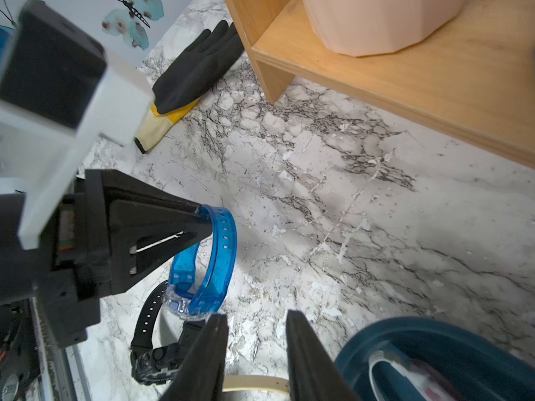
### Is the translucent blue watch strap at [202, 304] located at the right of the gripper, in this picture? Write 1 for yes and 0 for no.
0

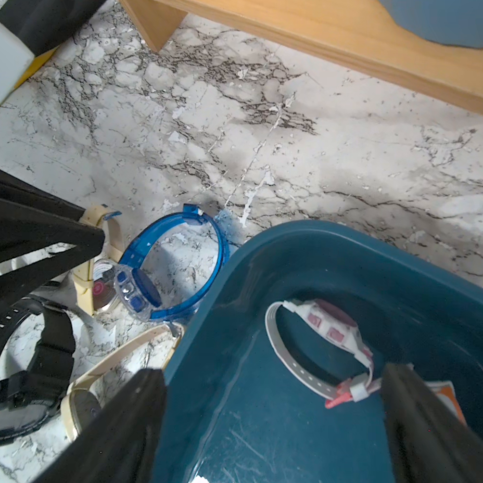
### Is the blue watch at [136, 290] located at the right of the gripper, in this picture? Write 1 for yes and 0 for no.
0

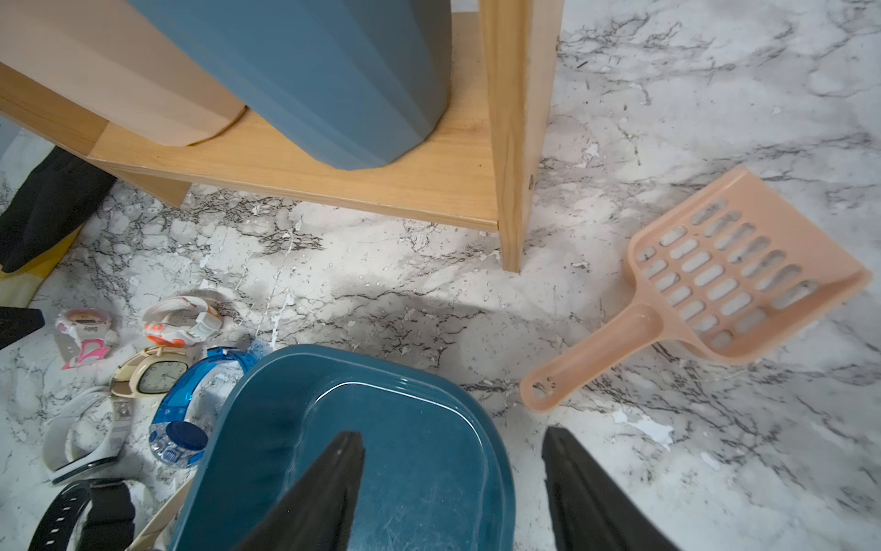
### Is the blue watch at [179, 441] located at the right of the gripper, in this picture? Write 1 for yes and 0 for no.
0

